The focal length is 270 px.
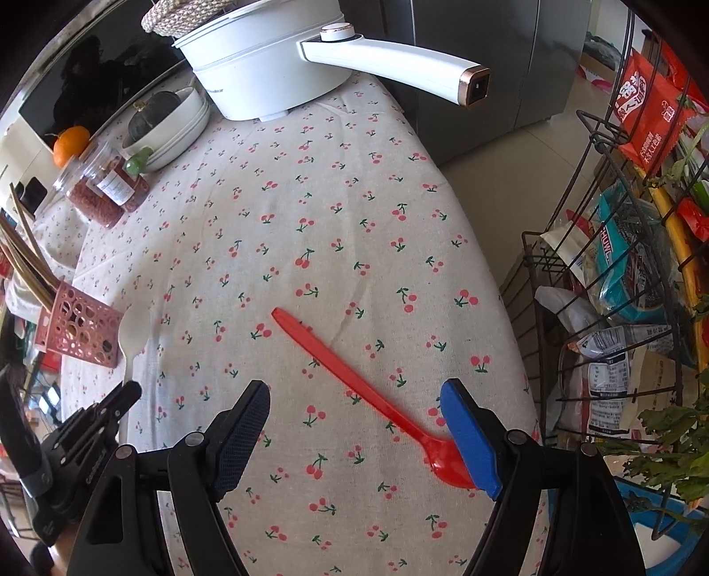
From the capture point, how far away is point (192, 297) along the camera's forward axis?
22.0 centimetres

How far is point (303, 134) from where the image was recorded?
0.885 ft

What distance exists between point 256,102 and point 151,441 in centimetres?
40.2

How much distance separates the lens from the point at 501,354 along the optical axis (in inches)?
6.34

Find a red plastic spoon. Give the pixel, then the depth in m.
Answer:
[368,395], 0.167 m

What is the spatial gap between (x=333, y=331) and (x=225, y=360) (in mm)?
90

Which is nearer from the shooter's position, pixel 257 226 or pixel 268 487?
pixel 268 487

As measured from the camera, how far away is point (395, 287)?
190 millimetres

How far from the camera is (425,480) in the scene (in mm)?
141

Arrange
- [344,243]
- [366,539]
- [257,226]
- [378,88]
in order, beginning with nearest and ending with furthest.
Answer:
[366,539] → [344,243] → [257,226] → [378,88]

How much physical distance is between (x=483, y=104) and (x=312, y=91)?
425 mm

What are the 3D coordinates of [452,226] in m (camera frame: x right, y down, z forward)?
(0.075, -0.067, 0.198)

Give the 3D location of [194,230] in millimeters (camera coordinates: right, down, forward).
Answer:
(-175, -89, 250)

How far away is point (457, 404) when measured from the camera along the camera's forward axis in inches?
3.80

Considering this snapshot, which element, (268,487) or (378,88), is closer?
(268,487)

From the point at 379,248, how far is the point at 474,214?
45.5cm

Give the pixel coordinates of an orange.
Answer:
(71,144)

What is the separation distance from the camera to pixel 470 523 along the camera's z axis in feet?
0.404

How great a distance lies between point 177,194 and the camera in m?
0.277

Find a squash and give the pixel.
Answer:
(153, 110)
